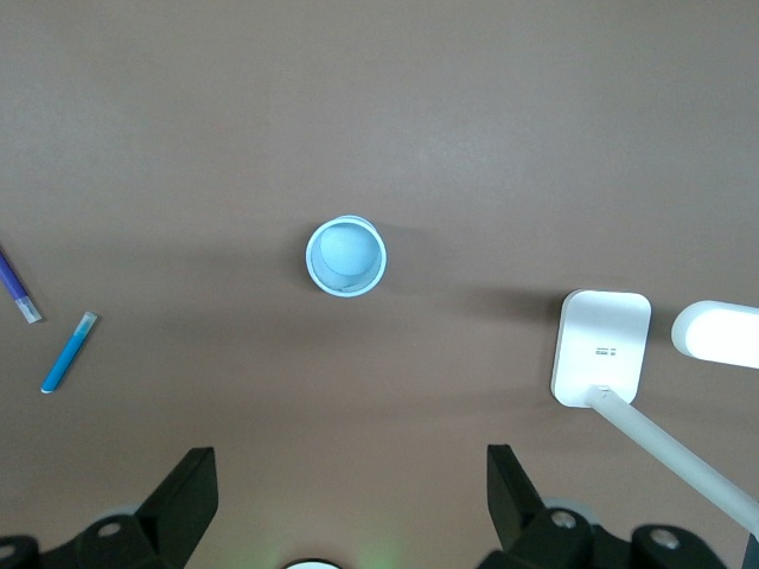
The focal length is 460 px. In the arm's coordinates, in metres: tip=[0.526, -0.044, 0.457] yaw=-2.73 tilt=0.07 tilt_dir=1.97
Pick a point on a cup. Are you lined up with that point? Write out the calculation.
Cup: at (346, 255)
Where the gripper would land: (369, 280)
Offset right in the image ≈ -0.030 m
Offset up in the image ≈ 0.021 m
Image right, in the arm's axes = (cos(yaw), sin(yaw)) = (cos(-2.73), sin(-2.73)) = (-0.916, -0.400)
Image up, in the arm's axes = (-sin(yaw), cos(yaw)) = (0.400, -0.916)
Move = offset right · image right + offset up · image up = -0.030 · (-0.916, -0.400) + 0.021 · (0.400, -0.916) = (0.036, -0.007) m
Target = tip + move = (0.526, -0.044) + (0.036, -0.007) = (0.562, -0.051) m
Distance to move = √(0.036² + (-0.007)²) = 0.037 m
Lined up (within 0.02 m)? 0.037 ≥ 0.02, so no
